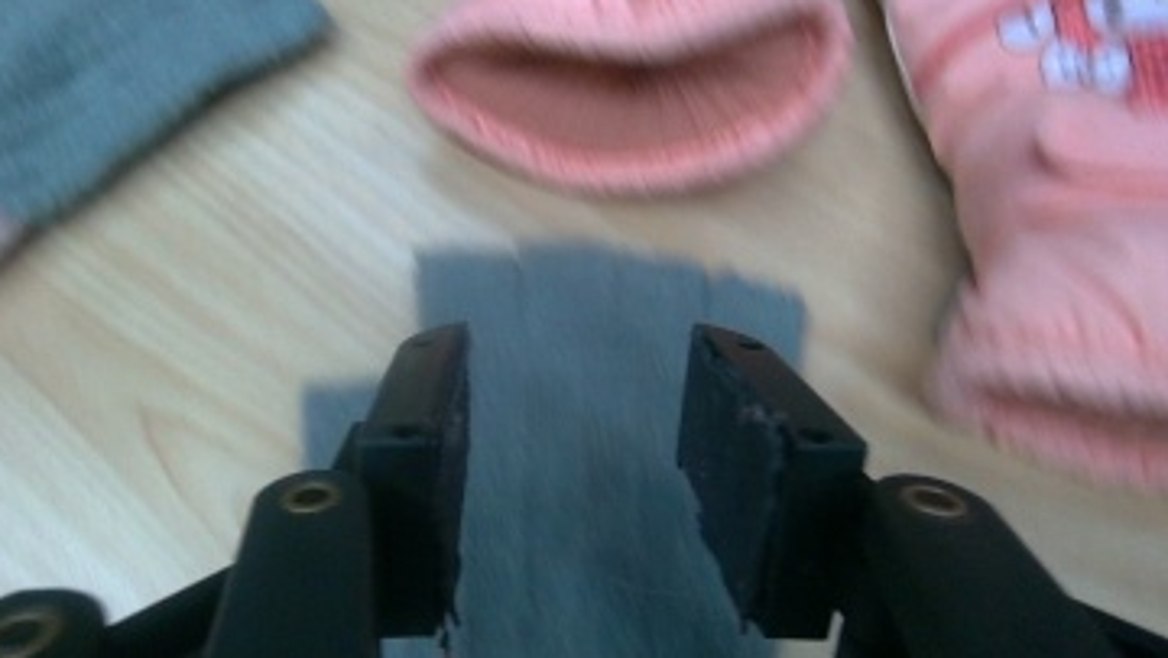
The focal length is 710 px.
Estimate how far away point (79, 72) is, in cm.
18.9
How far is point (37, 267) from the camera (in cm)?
17.8
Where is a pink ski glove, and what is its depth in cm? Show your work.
Position in the image: (631, 79)
Endpoints: (410, 79), (838, 79)
Size in the image = 838 − 410 = 428 px
Real size ≈ 10.1 cm
Distance from the camera = focal length × real size / size in the image = 710 × 10.1 / 428 = 16.8 cm
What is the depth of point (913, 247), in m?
0.18
